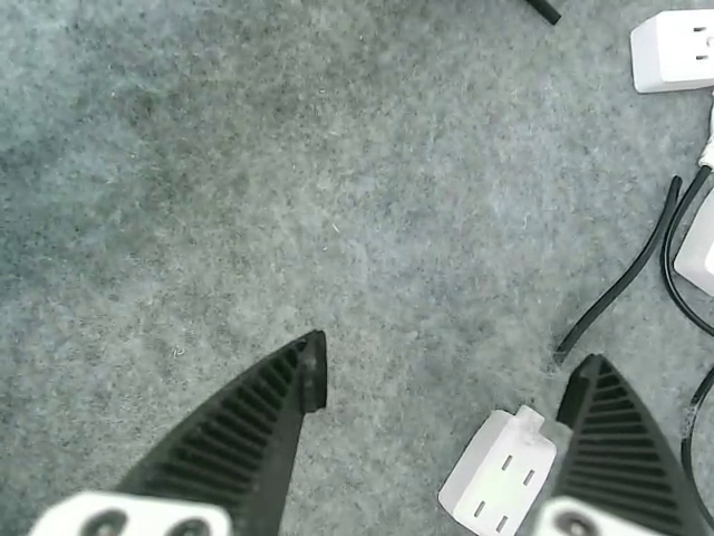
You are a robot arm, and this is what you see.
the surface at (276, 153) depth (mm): 210
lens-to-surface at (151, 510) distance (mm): 70
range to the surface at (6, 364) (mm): 195
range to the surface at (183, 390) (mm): 207
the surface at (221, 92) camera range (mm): 206
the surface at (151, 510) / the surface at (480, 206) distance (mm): 185
